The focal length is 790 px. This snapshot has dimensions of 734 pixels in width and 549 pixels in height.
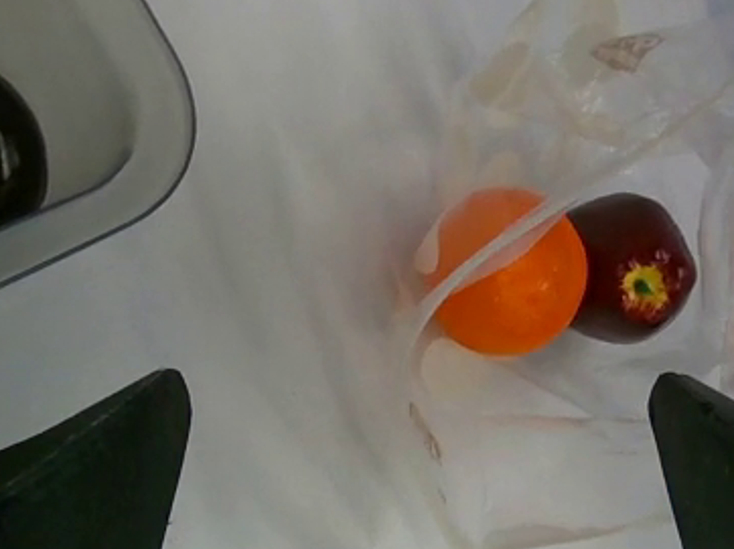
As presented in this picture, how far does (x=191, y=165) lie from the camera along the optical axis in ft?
1.096

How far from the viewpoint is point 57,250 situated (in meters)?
0.203

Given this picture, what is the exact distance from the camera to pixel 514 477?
382mm

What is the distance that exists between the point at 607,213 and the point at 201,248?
19.0 cm

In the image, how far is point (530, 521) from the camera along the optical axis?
37.9 cm

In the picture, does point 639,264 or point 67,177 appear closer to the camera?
point 67,177

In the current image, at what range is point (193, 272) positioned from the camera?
1.050 feet

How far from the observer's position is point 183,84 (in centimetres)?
23.6

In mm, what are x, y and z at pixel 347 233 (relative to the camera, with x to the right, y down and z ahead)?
(-8, -19, 368)

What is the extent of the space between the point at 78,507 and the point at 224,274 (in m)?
0.225

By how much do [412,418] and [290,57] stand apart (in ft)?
0.587

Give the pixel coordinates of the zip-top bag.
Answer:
[635, 106]

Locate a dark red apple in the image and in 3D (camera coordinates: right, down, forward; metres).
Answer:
[635, 268], at (0.126, -0.003, 0.362)

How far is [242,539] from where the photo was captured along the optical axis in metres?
0.298

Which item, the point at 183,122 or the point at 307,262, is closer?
the point at 183,122

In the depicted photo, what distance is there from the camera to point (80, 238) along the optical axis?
0.682 feet

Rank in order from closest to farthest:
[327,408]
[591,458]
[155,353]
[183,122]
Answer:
[183,122]
[155,353]
[327,408]
[591,458]

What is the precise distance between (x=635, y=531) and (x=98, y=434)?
0.379 m

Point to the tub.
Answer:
(138,146)

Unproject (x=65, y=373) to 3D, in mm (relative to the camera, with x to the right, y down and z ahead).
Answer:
(-104, 35, 282)
